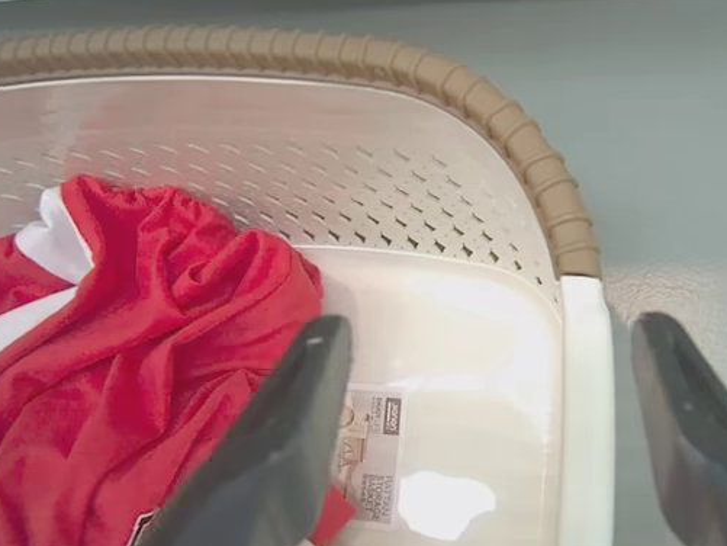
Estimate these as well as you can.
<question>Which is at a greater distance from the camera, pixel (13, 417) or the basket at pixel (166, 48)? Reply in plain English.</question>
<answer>It's pixel (13, 417).</answer>
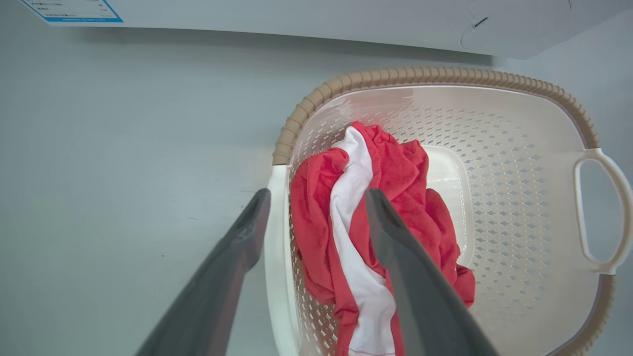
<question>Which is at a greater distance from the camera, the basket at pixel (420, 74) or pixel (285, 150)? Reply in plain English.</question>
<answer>It's the basket at pixel (420, 74).</answer>
